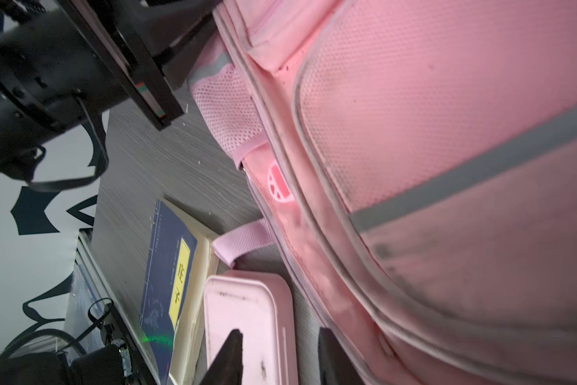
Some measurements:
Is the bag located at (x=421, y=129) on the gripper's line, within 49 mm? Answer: No
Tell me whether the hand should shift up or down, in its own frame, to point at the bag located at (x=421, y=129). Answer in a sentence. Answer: In the end effector's frame, the vertical direction toward the bag located at (x=421, y=129) is up.
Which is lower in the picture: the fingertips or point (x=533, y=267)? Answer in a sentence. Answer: In the picture, the fingertips appear lower than point (x=533, y=267).
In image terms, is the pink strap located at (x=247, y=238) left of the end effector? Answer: Yes
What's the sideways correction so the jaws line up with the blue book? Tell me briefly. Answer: 103 mm left to line up with the blue book.
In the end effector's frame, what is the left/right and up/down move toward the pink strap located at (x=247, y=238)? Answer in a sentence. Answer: Aligning the claw with the pink strap located at (x=247, y=238) in the end effector's frame takes 29 mm left and 24 mm down.
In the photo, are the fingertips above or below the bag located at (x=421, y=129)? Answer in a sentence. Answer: In the photo, the fingertips are below the bag located at (x=421, y=129).
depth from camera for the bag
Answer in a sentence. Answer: That's 99 mm.
